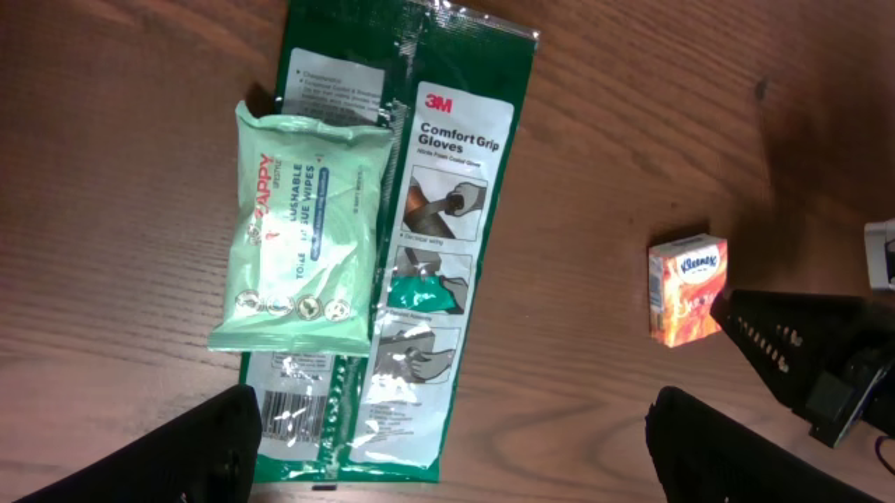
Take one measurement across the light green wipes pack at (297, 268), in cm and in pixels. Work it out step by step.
True span ~ 12.4 cm
Opposite edges: (288, 350), (316, 121)
Apparent span = sqrt((316 - 288)**2 + (350 - 121)**2) = 231 px
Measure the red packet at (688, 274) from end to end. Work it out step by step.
True span ~ 7.9 cm
Opposite edges: (688, 238), (688, 341)
Apparent span = 341 - 238 = 103 px
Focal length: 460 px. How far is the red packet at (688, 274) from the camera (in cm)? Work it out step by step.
Depth = focal length * true span / apparent span = 460 * 7.9 / 103 = 35.3 cm
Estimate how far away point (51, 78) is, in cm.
21.6
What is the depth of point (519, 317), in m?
0.320
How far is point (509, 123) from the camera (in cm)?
27.1
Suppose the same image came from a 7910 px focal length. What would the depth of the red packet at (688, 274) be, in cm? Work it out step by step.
Depth = focal length * true span / apparent span = 7910 * 7.9 / 103 = 606.7 cm
